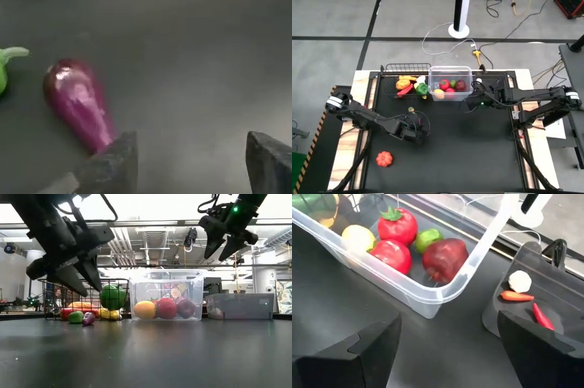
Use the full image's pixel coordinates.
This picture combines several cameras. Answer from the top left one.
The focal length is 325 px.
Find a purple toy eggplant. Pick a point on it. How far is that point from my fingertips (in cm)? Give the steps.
Where the fingertips would meet: at (193, 144), depth ≈ 11.0 cm
Purple toy eggplant: at (78, 101), depth ≈ 15.2 cm
Forward = object depth - fingertip depth = 15.2 - 11.0 = 4.2 cm
Right of the fingertips ≈ -5.0 cm
Down from the fingertips ≈ -1.3 cm
Distance = √(forward² + right² + down²) = √(4.2² + (-5.0)² + (-1.3)²) = 6.7 cm
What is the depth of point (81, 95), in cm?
15.3
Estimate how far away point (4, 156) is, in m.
0.156
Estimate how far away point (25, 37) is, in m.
0.176
